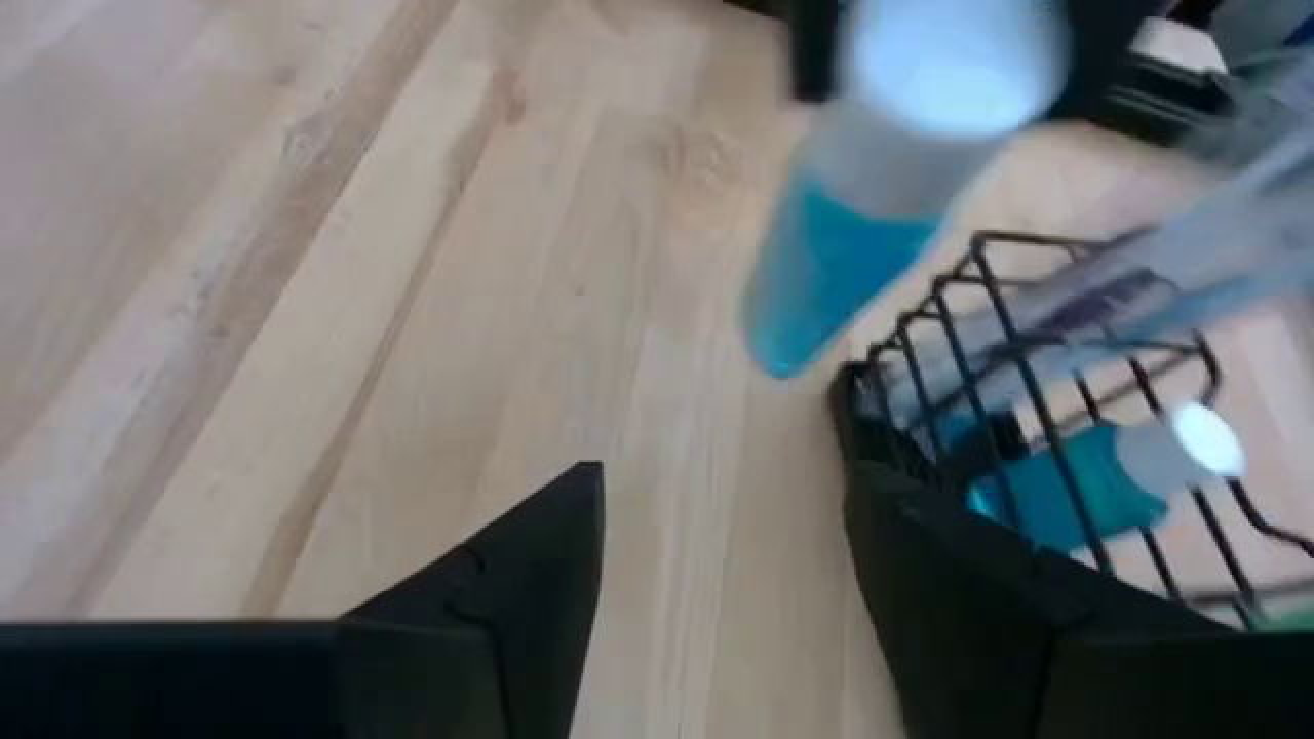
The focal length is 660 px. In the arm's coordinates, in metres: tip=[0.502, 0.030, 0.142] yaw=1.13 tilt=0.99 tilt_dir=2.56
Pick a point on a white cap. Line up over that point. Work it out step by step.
White cap: pixel (1179, 450)
Going straight down, the gripper lands at: (607, 658)
Gap right in the picture ≈ 0.144 m
Gap up in the picture ≈ 0.040 m
Picture right, in the arm's axes = (cos(yaw), sin(yaw)) = (cos(1.13), sin(1.13)) = (0.427, 0.904)
Picture up, in the arm's axes = (-sin(yaw), cos(yaw)) = (-0.904, 0.427)
Move = gap right * picture right + gap up * picture up = 0.144 * (0.427, 0.904) + 0.040 * (-0.904, 0.427) = (0.025, 0.147) m
New position = tip + move = (0.502, 0.030) + (0.025, 0.147) = (0.527, 0.177) m
Distance to move = sqrt(0.025^2 + 0.147^2) = 0.149 m
Lined up before the move (within 0.02 m)? 0.149 >= 0.02, so no
